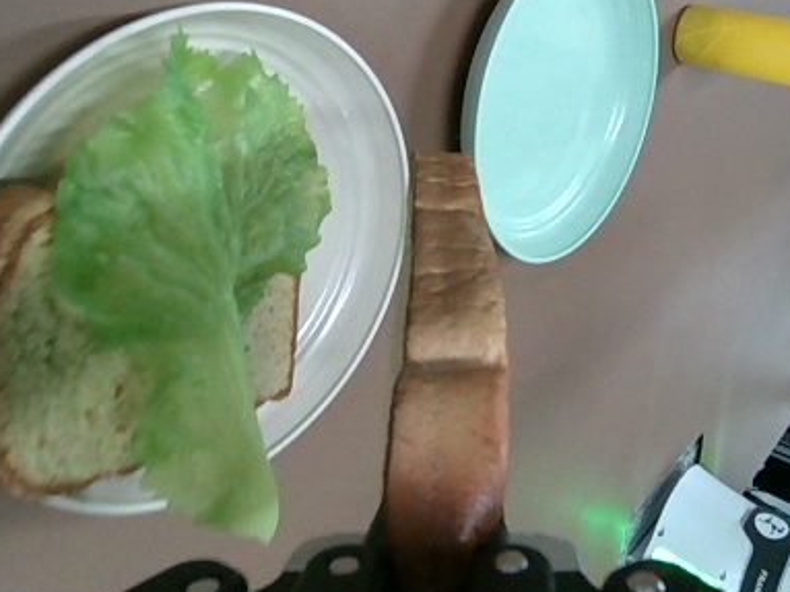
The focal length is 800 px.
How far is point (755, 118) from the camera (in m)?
0.864
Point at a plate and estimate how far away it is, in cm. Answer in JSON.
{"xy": [564, 67], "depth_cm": 51.4}
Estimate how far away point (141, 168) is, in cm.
25.0
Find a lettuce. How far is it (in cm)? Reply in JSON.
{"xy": [192, 199], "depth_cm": 25.9}
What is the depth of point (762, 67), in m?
0.612
